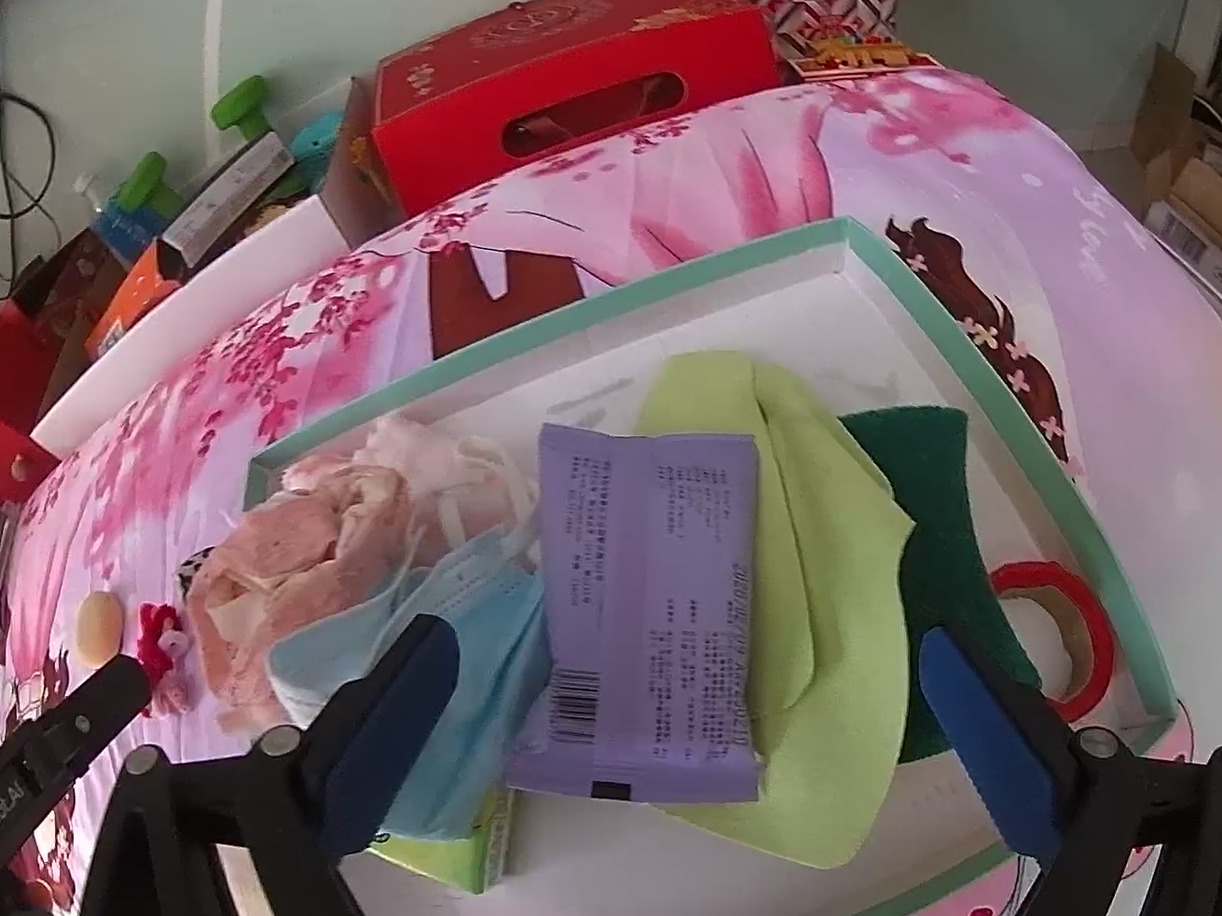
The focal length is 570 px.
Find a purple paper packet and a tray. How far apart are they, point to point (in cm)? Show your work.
Purple paper packet: pixel (645, 522), depth ≈ 14.6 cm
Tray: pixel (614, 905), depth ≈ 13.6 cm
Difference across the image ≈ 12.2 cm
Depth difference = 14.6 − 13.6 = 1.0 cm
Total distance = √(difference across the image² + depth difference²) = √(12.2² + 1.0²) = 12.2 cm
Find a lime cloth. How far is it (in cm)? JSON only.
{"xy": [831, 530], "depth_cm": 13.9}
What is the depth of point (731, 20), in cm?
37.0
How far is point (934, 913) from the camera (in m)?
0.12
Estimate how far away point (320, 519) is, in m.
0.13
